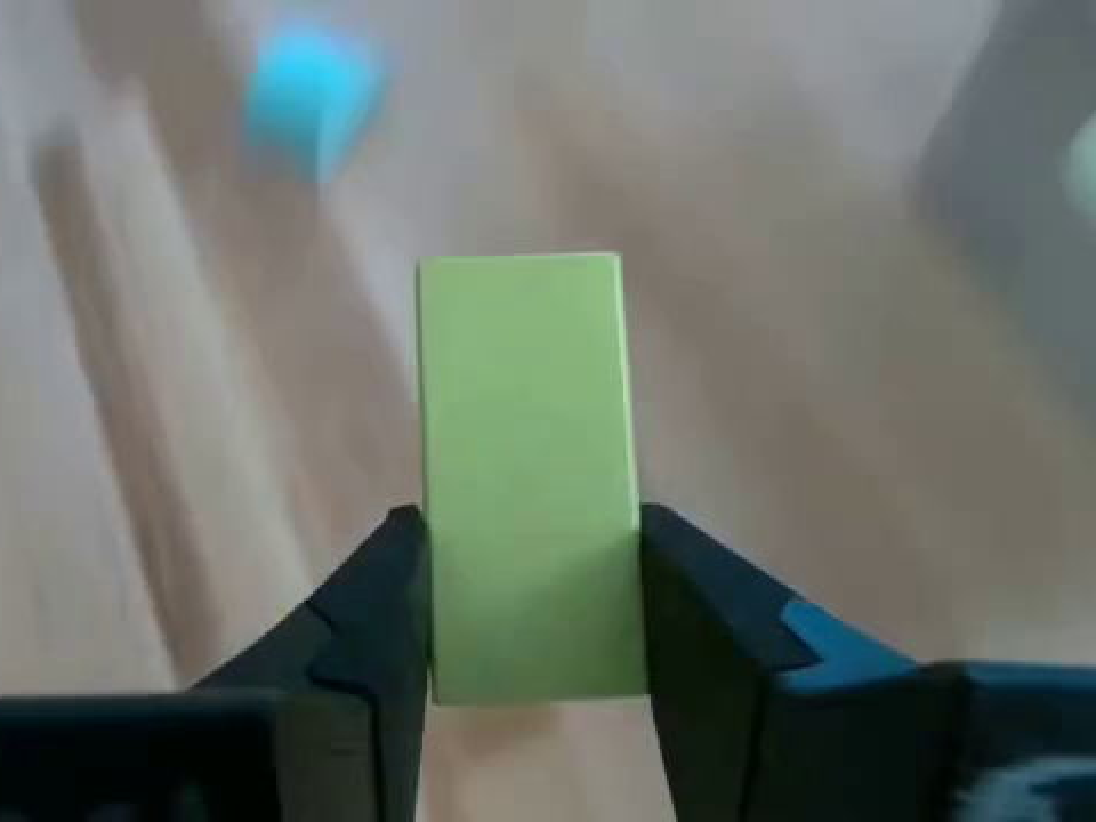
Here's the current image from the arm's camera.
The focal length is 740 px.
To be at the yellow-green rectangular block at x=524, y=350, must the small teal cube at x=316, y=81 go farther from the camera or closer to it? closer
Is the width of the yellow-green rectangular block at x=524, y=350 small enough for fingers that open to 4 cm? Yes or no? Yes
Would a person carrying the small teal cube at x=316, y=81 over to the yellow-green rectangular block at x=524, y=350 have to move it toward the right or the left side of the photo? right
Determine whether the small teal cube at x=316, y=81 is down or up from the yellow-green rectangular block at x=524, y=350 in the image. up
